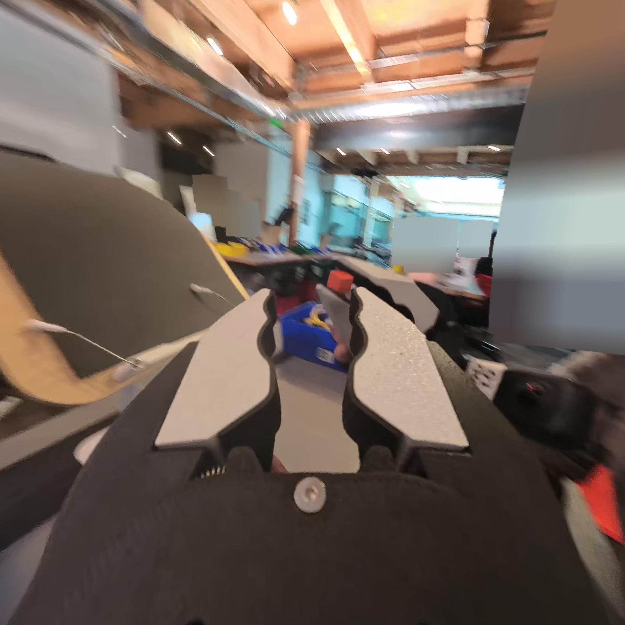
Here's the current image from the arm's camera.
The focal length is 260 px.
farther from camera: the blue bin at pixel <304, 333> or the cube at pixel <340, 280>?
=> the blue bin
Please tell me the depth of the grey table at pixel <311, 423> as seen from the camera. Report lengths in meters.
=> about 0.475 meters
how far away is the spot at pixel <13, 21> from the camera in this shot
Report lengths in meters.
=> about 2.787 meters
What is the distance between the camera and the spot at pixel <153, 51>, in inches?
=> about 106.1 inches
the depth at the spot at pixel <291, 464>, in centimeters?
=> about 39.0 centimeters
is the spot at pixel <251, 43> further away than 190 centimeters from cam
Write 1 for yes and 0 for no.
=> 1
